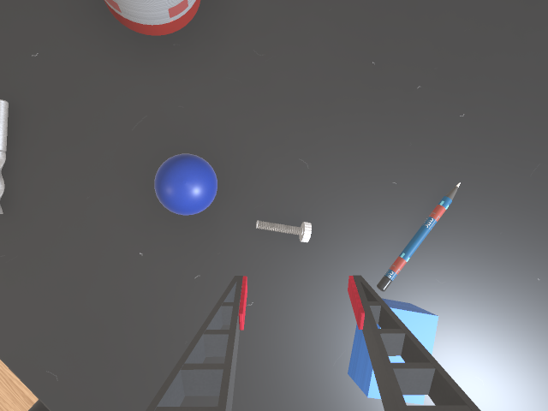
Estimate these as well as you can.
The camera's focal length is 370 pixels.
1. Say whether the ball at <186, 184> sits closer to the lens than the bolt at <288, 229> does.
yes
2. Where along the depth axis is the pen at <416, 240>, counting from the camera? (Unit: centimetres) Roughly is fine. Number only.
28
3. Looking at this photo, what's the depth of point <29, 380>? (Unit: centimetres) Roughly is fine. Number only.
24
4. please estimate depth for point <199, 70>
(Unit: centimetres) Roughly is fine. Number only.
26
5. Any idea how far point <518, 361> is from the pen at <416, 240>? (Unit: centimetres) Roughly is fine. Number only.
14
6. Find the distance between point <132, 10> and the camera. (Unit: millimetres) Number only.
228
